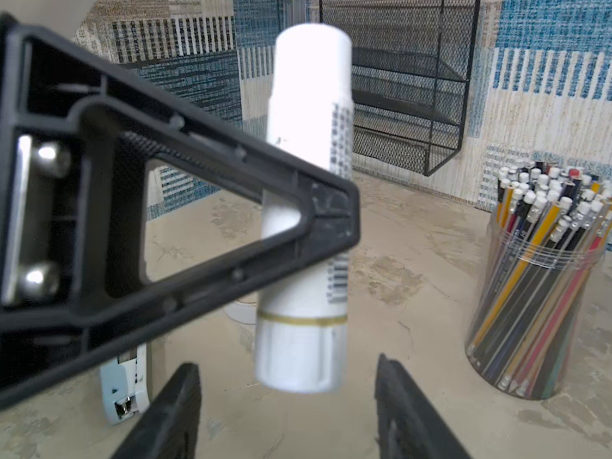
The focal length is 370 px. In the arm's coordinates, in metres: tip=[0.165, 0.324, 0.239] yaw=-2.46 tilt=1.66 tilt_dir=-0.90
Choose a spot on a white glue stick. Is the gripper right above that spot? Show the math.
White glue stick: at (308, 101)
Spot straight below the gripper: (286, 388)
Error right in the picture: about 0.008 m
Error up in the picture: about 0.029 m
Picture right, in the arm's axes = (cos(yaw), sin(yaw)) = (cos(-2.46), sin(-2.46)) = (-0.777, -0.630)
Picture up, in the arm's axes = (-sin(yaw), cos(yaw)) = (0.630, -0.777)
Move = error right * picture right + error up * picture up = 0.008 * (-0.777, -0.630) + 0.029 * (0.630, -0.777) = (0.012, -0.028) m
Target = tip + move = (0.165, 0.324) + (0.012, -0.028) = (0.177, 0.296) m
Length of the move = sqrt(0.012^2 + (-0.028)^2) = 0.030 m
Lined up (within 0.02 m)? 0.030 >= 0.02, so no
